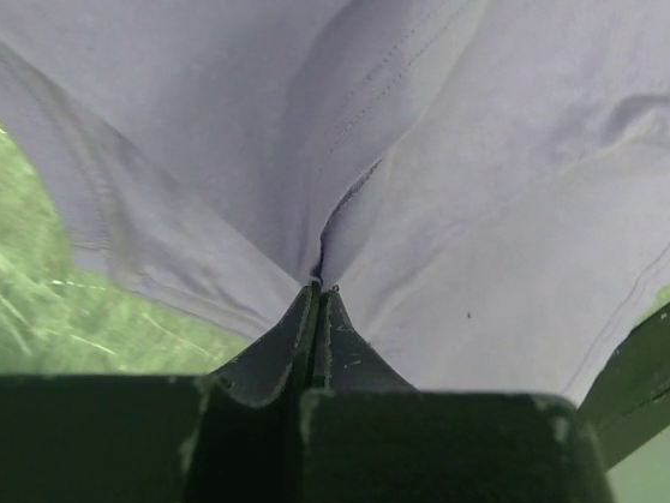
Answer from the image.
* **camera-to-spot at (36, 228) distance (centimetres):** 18.7
* **depth reading for the spot at (30, 199) (centimetres):** 18.2
* **the spot at (464, 441) distance from viewpoint (centimetres):** 3.1
